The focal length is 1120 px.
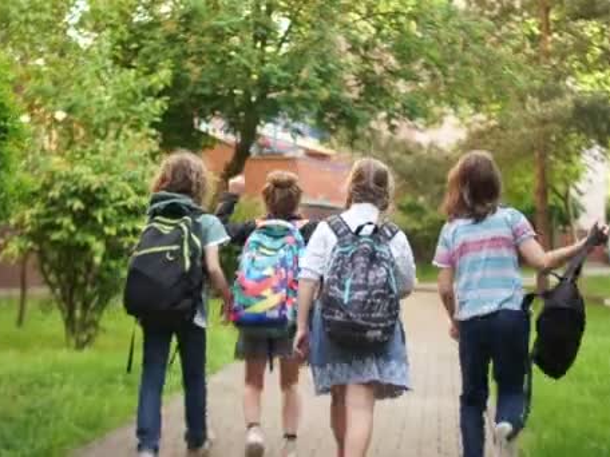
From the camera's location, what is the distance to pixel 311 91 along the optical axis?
1918 cm

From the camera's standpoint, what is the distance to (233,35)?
62.4 ft

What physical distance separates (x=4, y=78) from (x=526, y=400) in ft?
13.2

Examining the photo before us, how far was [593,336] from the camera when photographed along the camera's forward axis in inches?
679

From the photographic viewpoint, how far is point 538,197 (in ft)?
98.7

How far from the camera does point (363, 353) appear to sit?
5599 mm

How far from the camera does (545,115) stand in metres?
25.1

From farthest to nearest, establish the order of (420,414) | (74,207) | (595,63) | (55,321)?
(595,63) > (55,321) > (74,207) > (420,414)

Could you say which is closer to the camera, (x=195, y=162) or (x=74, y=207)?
(x=195, y=162)

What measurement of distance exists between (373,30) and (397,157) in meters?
11.4

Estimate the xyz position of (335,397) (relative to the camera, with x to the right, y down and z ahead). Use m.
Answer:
(0.16, 0.90, 5.99)

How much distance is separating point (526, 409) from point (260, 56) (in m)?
14.1

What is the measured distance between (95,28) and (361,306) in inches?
468

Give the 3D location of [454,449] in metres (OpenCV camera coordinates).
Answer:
(0.95, 1.41, 7.16)

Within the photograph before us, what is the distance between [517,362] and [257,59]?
13.9 m

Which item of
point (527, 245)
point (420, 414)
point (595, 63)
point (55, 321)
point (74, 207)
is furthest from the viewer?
point (595, 63)

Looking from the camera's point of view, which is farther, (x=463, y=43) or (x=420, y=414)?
(x=463, y=43)

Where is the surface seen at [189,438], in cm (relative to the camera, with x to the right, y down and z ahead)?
(-68, 123, 655)

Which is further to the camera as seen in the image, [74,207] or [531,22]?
[531,22]

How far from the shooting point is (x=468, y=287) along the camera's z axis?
18.7 ft

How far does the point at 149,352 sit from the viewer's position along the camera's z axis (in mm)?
6261

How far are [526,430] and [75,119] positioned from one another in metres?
7.63

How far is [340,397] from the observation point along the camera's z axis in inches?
235
